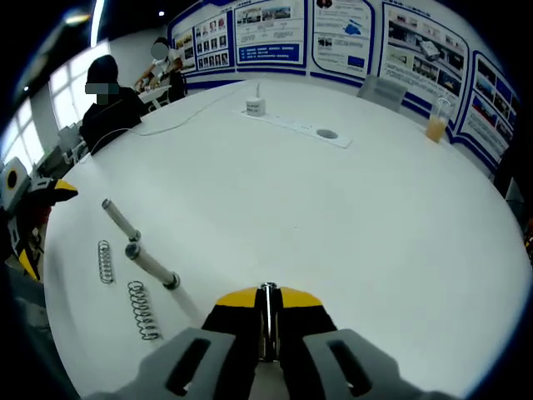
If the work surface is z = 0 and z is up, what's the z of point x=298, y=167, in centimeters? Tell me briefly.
It's 0.0 centimetres up.
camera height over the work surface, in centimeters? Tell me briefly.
It's 13.6 centimetres up.
